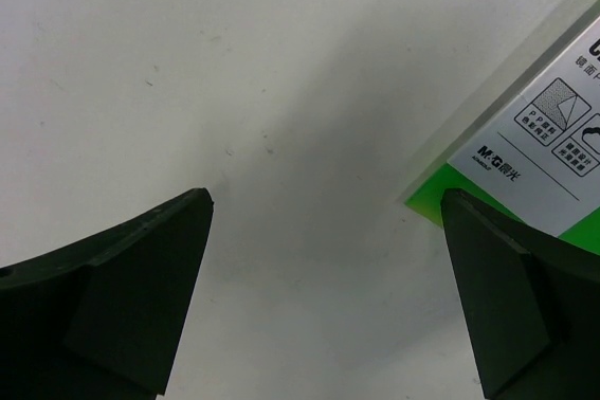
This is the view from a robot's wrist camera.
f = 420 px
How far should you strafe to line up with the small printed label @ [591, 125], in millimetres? The sideways correction needed to align the end effector with the small printed label @ [591, 125] is 94 mm right.
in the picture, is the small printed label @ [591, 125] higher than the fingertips Yes.
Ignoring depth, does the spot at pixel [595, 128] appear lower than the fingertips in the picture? No.
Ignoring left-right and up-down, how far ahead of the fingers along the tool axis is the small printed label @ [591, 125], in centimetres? The forward offset of the small printed label @ [591, 125] from the gripper's fingertips along the gripper's pointing direction is 1.7 cm.
